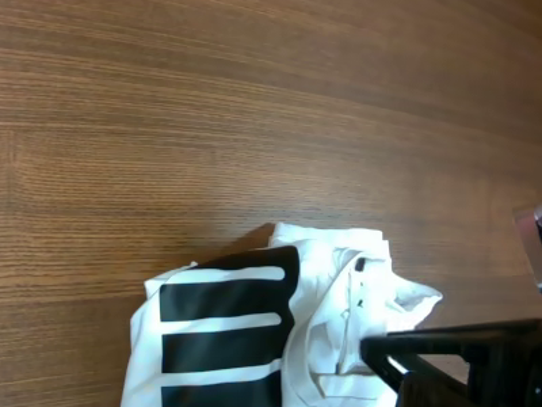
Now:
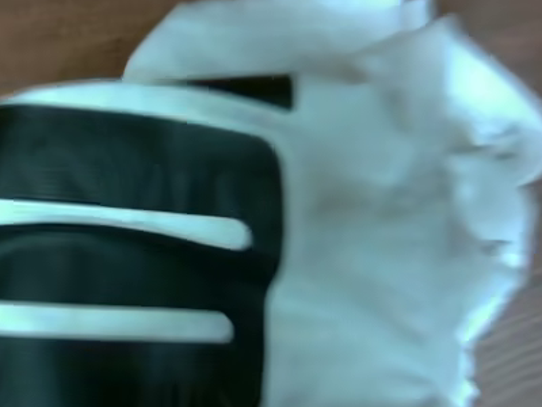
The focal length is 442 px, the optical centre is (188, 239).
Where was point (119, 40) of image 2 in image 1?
[252, 238]
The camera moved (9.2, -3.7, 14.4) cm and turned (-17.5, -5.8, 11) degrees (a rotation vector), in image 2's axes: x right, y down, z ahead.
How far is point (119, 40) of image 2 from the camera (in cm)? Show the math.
Match in image 1: (252, 238)
Lens distortion: small
Without the rotation = (252, 238) rotated by (17.5, 5.8, -11) degrees = (288, 80)
Shift in x = 288 - 119 = 169 px
Pixels from centre = 288 - 188 = 100 px
Depth = (focal length × move right - pixels from centre × move ahead) / shift = (442 × 9.2 - 100 × 14.4) / 169 = (4066.4 - 1440) / 169 = 2626.4 / 169 = 15.5 cm
